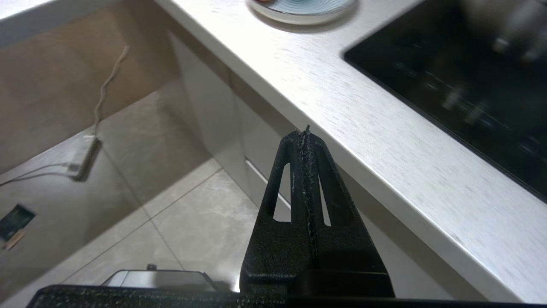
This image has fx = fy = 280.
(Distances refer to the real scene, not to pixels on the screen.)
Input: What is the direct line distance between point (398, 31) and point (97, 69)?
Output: about 157 centimetres
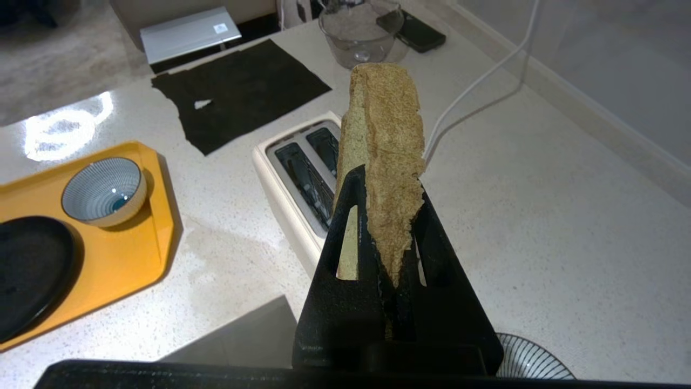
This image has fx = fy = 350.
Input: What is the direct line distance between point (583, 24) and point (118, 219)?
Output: about 78 centimetres
